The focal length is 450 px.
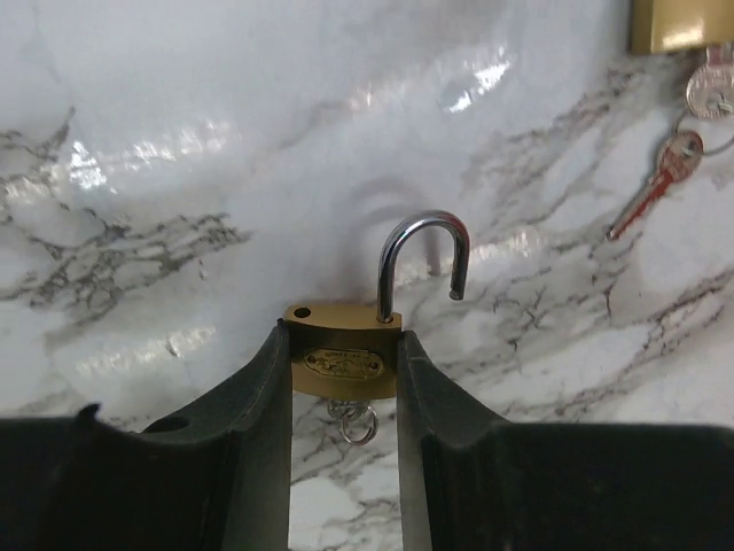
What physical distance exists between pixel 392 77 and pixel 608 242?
0.328 feet

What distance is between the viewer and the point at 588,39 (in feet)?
0.463

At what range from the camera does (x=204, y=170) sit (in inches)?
5.29

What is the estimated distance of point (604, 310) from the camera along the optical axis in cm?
17.6

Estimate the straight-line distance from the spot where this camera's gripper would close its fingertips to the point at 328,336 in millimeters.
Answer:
13

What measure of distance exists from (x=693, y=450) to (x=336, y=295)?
0.126 meters

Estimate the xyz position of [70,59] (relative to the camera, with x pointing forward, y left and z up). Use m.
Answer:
(0.119, 0.081, 0.060)

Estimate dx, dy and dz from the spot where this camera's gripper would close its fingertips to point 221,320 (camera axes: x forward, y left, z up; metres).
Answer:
(0.002, 0.043, 0.005)

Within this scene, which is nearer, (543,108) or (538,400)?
(543,108)

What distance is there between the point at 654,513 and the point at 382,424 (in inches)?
0.80

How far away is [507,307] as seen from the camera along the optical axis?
0.168 metres

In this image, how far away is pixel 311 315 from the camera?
0.467ft

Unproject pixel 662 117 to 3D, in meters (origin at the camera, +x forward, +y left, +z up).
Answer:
(0.154, -0.101, 0.057)

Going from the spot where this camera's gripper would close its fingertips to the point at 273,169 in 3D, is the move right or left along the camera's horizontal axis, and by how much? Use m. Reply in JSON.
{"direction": "left", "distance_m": 0.023}

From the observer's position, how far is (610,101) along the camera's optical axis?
149 millimetres

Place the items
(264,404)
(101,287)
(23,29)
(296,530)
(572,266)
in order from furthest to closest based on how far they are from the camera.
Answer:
(572,266), (101,287), (23,29), (264,404), (296,530)

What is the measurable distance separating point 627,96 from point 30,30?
178mm

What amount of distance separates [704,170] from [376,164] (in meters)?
0.123

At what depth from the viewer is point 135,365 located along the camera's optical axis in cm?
15.1

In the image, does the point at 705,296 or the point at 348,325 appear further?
the point at 705,296

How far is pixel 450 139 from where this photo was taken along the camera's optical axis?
0.144 m

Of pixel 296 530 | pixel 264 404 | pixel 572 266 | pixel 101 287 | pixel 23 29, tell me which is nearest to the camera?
pixel 296 530

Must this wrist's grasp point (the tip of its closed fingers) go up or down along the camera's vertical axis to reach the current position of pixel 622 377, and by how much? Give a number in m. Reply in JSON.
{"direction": "down", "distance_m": 0.022}

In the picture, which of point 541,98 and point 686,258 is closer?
point 541,98

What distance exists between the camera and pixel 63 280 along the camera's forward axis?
0.138 meters

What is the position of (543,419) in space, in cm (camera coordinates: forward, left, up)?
(19.0, -7.3, -5.9)

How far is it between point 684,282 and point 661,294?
0.034 ft
